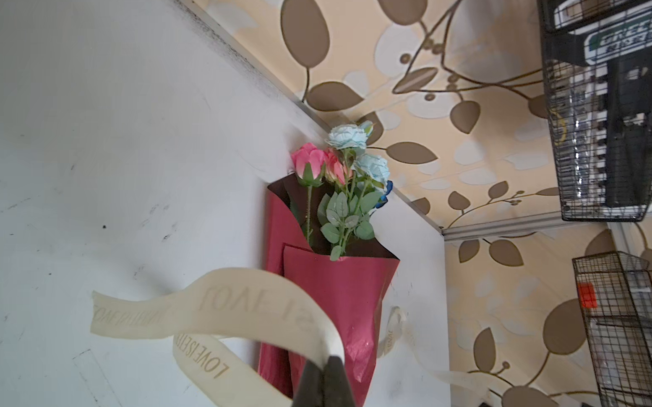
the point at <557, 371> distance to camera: 664 mm
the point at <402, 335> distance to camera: 607 mm
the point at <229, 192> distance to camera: 364 mm
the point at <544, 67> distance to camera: 292 mm
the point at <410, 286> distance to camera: 683 mm
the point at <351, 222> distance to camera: 472 mm
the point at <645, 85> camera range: 274 mm
